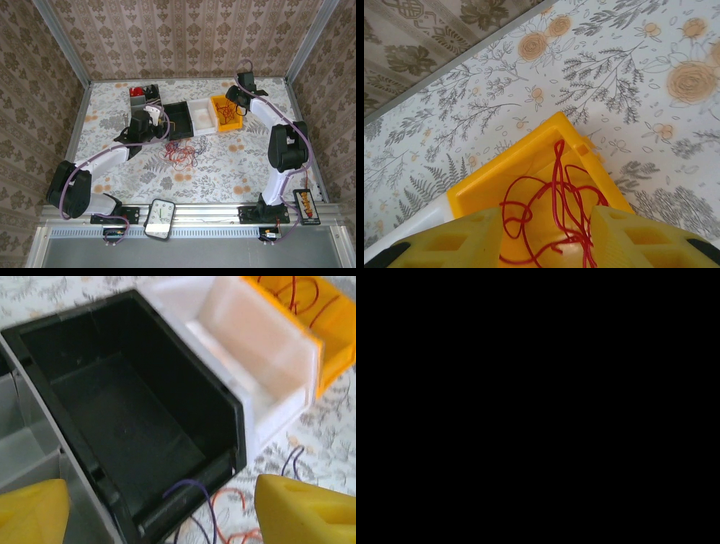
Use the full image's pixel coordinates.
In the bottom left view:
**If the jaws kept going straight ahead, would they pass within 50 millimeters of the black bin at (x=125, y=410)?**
Nope.

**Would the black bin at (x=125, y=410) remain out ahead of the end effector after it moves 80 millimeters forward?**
Yep.

